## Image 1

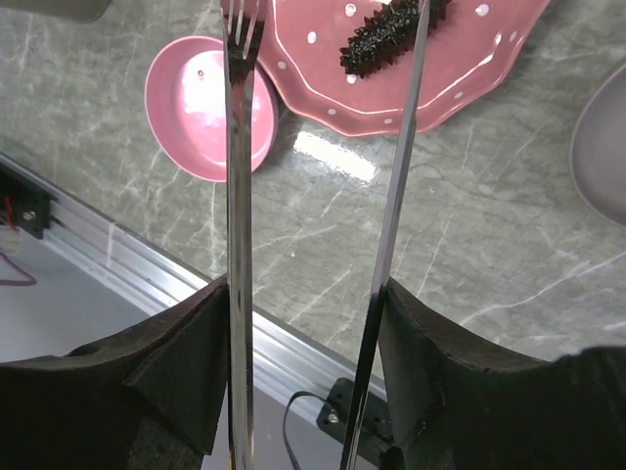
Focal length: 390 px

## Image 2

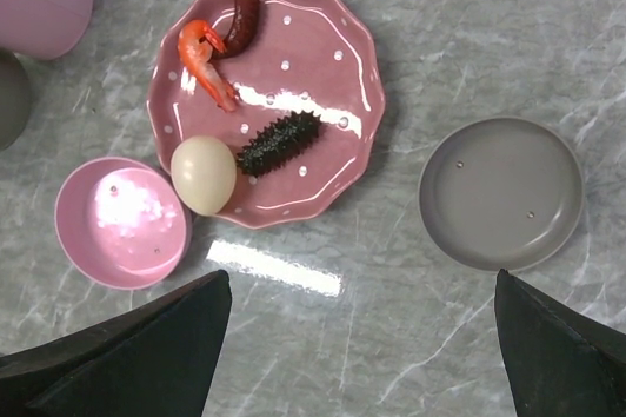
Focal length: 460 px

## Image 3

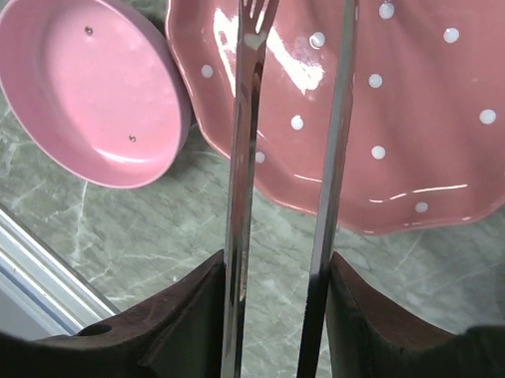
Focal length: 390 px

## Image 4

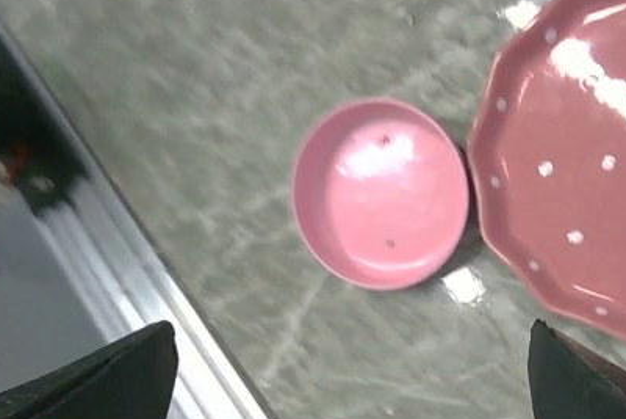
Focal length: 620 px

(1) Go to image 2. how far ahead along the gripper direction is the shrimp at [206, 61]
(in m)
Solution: 0.251 m
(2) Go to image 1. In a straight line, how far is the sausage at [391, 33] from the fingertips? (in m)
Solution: 0.169 m
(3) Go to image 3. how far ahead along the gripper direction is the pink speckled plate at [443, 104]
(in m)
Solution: 0.067 m
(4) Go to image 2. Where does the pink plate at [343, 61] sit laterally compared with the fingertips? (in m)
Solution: left by 0.022 m
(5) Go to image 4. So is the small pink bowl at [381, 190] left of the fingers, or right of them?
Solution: right
